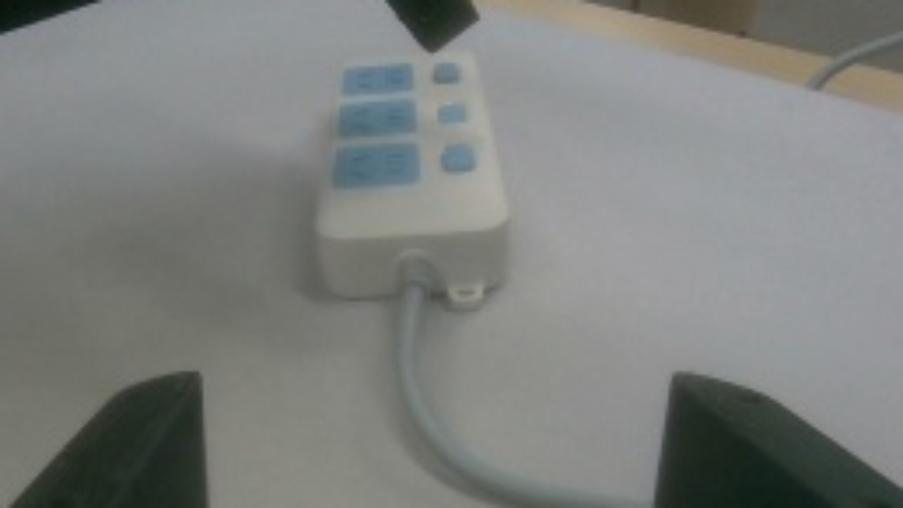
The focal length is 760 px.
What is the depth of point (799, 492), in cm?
7.4
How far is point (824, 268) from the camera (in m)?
0.28
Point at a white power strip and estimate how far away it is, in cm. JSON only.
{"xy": [411, 204], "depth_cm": 28.2}
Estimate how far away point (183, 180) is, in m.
0.36
